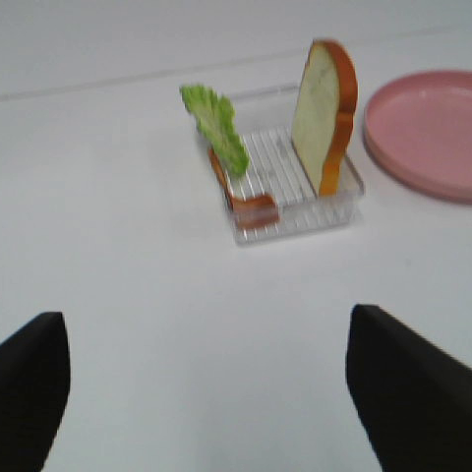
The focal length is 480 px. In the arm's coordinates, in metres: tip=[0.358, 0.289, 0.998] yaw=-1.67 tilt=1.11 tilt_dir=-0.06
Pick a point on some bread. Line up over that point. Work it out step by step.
Bread: at (327, 93)
Spot straight below the gripper: below the picture
Error right in the picture ≈ 0.112 m
Error up in the picture ≈ 0.344 m
Picture right, in the arm's axes = (cos(yaw), sin(yaw)) = (cos(-1.67), sin(-1.67)) = (-0.099, -0.995)
Picture up, in the arm's axes = (-sin(yaw), cos(yaw)) = (0.995, -0.099)
Move = error right × picture right + error up × picture up = 0.112 × (-0.099, -0.995) + 0.344 × (0.995, -0.099) = (0.331, -0.145) m
New position = tip + move = (0.358, 0.289) + (0.331, -0.145) = (0.689, 0.144) m
Distance to move = √(0.331² + (-0.145)²) = 0.361 m
Lined up to begin with (within 0.02 m)? 0.361 ≥ 0.02, so no
